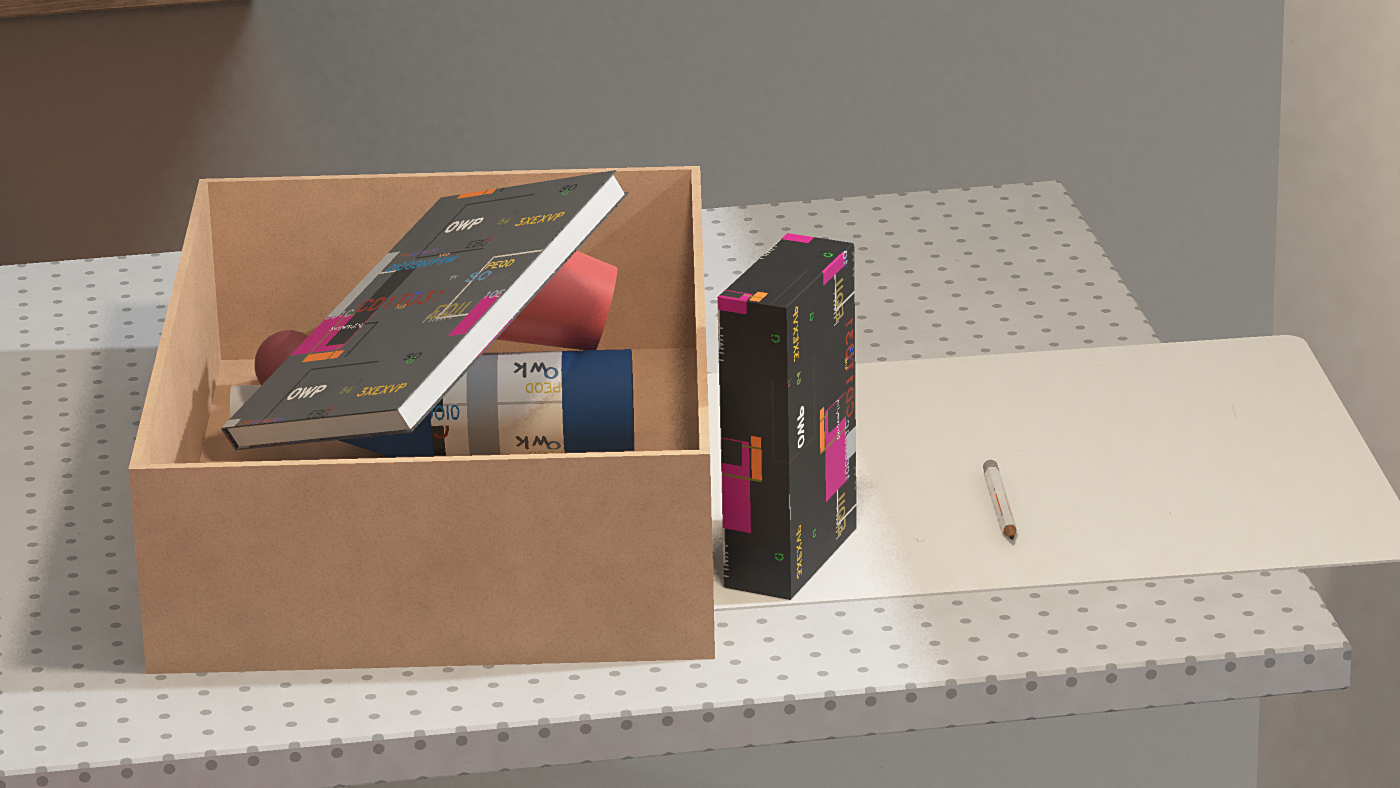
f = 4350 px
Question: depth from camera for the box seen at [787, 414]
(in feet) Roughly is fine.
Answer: Estimated at 8 feet.

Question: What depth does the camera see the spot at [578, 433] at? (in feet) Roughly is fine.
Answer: Maybe 8 feet.

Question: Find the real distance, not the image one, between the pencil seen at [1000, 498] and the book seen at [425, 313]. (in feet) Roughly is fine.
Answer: It comes to 1 foot.

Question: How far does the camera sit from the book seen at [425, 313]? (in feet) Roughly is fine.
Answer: Its depth is about 8 feet.

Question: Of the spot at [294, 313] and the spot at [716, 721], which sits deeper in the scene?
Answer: The spot at [294, 313] sits farther back.

